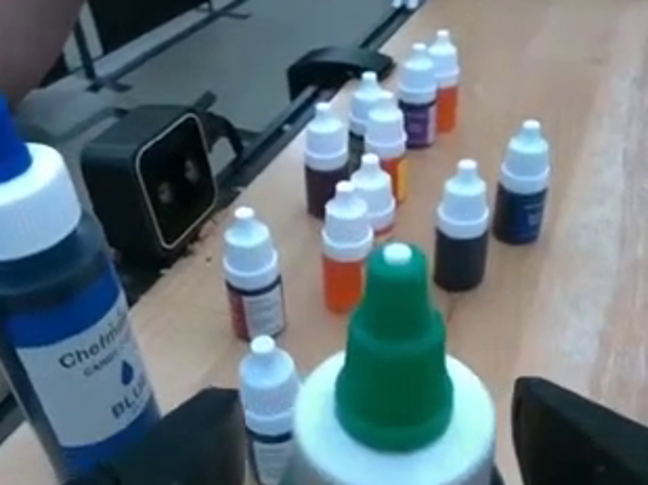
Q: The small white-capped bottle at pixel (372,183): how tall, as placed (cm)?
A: 5 cm
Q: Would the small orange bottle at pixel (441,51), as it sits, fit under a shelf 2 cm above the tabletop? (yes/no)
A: no
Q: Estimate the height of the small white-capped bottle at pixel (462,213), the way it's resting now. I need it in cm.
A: 4 cm
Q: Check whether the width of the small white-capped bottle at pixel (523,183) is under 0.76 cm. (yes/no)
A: no
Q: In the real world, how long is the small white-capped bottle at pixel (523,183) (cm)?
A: 5 cm
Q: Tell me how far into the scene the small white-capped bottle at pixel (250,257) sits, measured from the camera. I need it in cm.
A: 22 cm
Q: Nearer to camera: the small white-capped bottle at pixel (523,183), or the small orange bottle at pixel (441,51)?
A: the small white-capped bottle
